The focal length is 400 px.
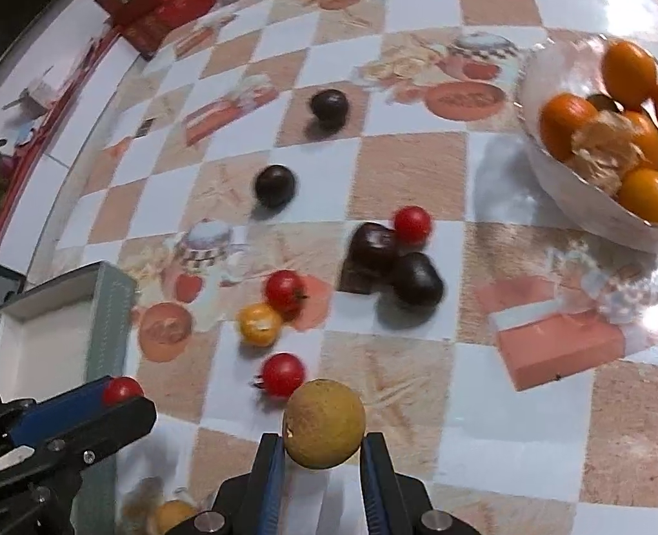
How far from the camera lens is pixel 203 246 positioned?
256mm

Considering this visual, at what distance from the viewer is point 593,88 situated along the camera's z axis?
171 millimetres

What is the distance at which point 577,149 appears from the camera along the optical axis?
0.150 meters

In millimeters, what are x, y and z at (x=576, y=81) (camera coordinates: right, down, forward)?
(134, -111, 172)

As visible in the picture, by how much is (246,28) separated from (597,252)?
399mm

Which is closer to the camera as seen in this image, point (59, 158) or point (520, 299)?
point (520, 299)

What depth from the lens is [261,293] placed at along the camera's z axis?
22.1cm

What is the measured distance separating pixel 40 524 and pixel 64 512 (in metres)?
0.010

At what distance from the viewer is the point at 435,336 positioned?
17.4 cm

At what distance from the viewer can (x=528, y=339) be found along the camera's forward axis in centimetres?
15.7

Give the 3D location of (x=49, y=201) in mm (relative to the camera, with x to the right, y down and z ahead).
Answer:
(-1266, -373, 1496)

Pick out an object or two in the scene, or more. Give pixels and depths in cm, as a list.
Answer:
- brownish-yellow fruit [325,433]: 10.4 cm

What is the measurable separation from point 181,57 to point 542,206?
1.415 feet

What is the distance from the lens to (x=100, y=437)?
12.0 centimetres

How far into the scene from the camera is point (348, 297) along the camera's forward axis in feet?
0.655

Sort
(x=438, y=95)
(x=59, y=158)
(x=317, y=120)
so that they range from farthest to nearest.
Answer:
(x=59, y=158) → (x=317, y=120) → (x=438, y=95)

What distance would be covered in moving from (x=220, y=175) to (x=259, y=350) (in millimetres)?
142

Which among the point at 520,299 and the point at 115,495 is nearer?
the point at 520,299
